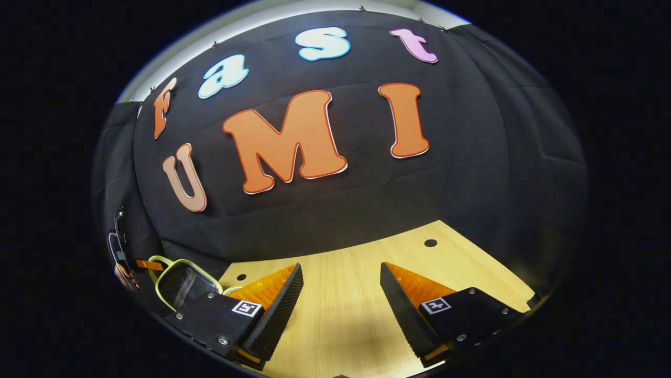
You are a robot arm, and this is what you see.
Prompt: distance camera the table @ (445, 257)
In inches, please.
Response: approximately 18.6 inches

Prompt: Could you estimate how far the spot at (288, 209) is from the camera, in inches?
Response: approximately 22.3 inches

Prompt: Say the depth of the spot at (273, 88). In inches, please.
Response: approximately 15.9 inches

